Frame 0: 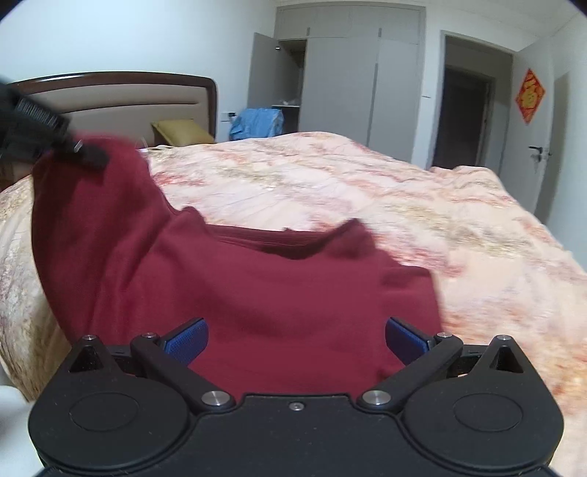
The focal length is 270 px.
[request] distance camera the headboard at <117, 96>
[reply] 125 cm.
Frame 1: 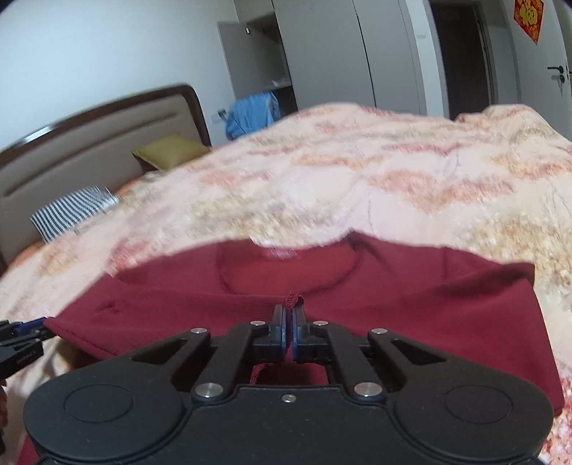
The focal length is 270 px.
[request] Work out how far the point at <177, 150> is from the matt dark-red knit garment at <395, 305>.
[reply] 161 cm.
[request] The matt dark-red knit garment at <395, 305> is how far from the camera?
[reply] 20 cm.
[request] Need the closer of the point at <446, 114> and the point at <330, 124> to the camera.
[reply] The point at <330, 124>.
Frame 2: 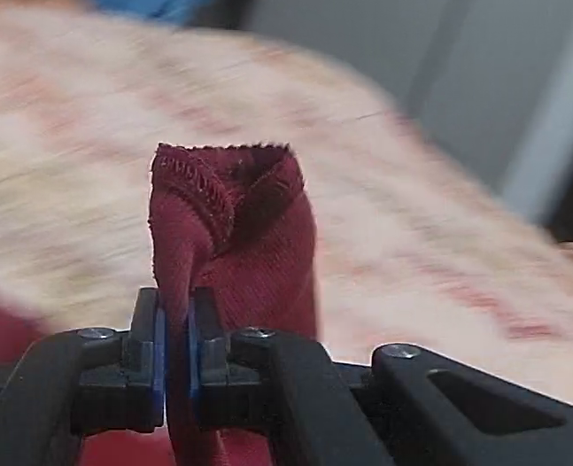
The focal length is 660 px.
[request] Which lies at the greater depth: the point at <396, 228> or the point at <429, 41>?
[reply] The point at <429, 41>.
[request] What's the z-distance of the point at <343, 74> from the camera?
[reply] 152 cm.
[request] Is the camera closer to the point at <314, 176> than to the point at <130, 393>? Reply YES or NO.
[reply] NO.
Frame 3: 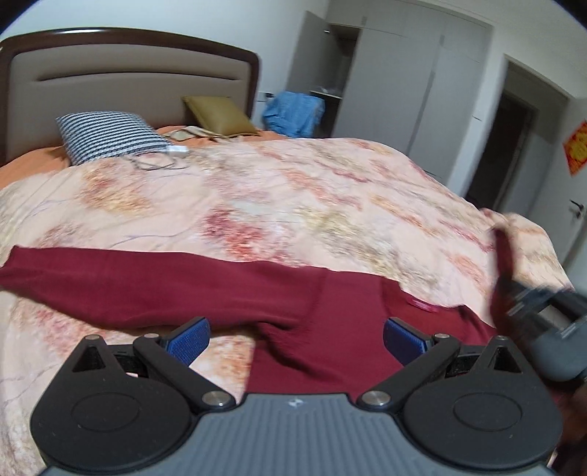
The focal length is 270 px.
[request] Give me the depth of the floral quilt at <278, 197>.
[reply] 63 cm.
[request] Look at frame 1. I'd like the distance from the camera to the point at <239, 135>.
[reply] 240 cm.
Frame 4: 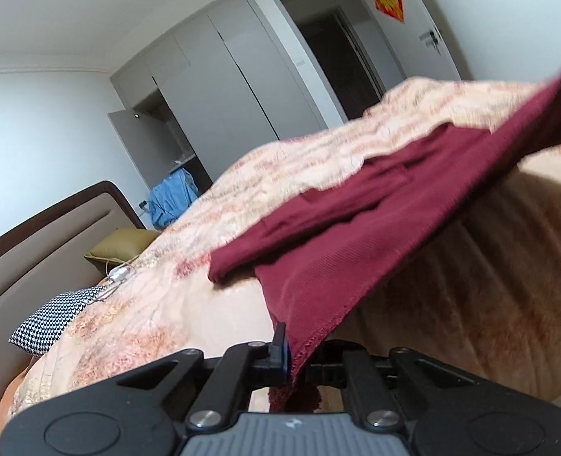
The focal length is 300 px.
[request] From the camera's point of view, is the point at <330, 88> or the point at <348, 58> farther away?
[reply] The point at <348, 58>.
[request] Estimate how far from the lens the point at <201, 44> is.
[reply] 263 cm.
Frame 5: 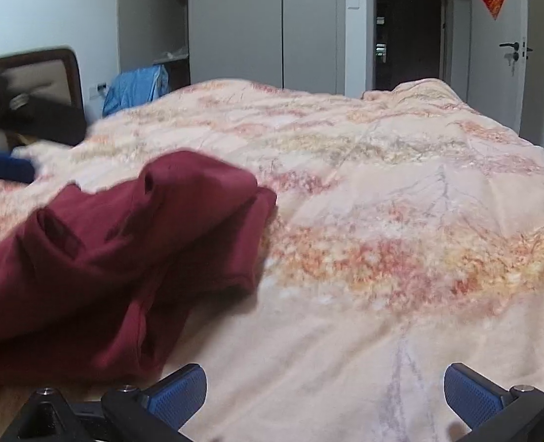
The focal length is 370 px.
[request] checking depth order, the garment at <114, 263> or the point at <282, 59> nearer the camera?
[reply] The garment at <114, 263>.
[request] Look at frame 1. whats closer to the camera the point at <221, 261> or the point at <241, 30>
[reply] The point at <221, 261>.
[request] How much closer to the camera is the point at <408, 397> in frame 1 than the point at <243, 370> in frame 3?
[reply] 20 cm.
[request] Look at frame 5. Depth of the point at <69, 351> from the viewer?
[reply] 17 cm.
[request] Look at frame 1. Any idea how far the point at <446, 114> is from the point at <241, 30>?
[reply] 231 cm.
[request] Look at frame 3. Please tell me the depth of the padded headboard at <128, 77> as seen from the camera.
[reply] 93 cm.
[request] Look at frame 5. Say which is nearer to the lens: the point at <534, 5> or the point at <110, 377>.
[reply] The point at <110, 377>.
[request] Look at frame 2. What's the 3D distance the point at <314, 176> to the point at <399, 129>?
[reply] 54 cm.
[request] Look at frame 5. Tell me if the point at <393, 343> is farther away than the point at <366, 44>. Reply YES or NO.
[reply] NO.
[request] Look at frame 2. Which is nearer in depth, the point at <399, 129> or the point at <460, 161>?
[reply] The point at <399, 129>.
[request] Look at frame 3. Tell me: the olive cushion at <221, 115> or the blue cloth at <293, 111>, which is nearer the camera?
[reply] The olive cushion.
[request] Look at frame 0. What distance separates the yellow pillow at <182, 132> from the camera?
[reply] 161 cm.
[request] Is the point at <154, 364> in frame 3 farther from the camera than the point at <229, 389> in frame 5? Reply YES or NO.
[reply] NO.
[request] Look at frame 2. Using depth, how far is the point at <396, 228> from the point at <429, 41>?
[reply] 184 cm.
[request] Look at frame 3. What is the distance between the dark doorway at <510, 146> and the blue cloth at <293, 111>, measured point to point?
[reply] 327 cm.
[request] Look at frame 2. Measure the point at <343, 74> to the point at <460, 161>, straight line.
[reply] 122 cm.
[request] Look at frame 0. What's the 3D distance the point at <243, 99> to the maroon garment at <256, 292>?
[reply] 294 cm.
